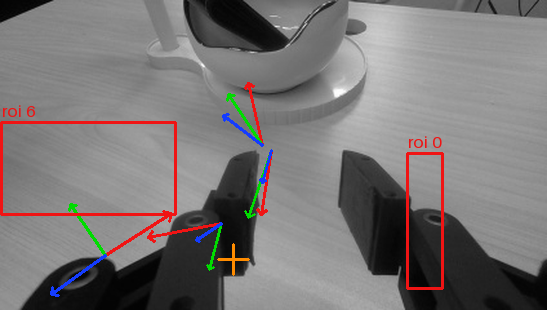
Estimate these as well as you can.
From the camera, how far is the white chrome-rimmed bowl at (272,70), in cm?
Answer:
It's about 20.8 cm away.
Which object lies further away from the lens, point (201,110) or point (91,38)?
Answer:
Point (91,38).
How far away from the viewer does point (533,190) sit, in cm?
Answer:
About 18.1 cm.
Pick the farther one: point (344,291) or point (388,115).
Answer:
Point (388,115) is the farther one.
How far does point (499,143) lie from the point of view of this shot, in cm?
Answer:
Around 21.0 cm.
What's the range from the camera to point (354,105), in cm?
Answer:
I'd say 25.6 cm.
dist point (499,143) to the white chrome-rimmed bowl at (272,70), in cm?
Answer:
Best guess: 18.0 cm.
